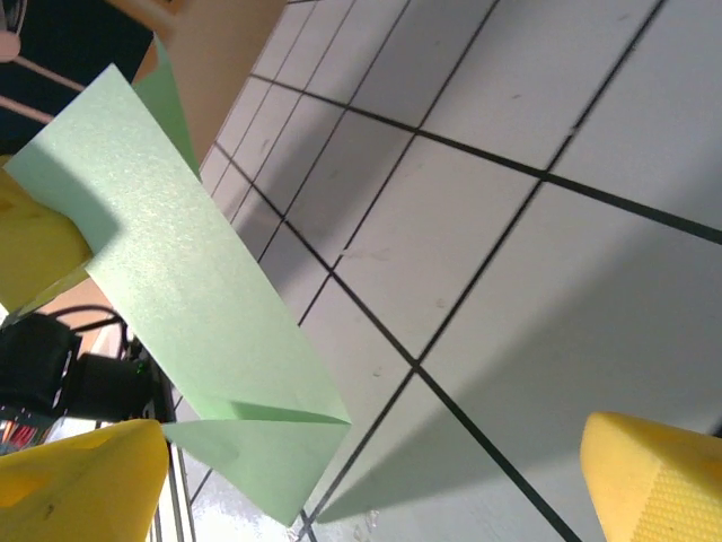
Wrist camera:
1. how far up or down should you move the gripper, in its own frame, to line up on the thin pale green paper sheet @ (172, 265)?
Up by 16 millimetres.
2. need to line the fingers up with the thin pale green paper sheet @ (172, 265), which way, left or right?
Left.
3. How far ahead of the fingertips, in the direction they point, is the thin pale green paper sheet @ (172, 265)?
52 millimetres.
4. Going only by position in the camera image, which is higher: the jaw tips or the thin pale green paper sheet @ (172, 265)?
The thin pale green paper sheet @ (172, 265).
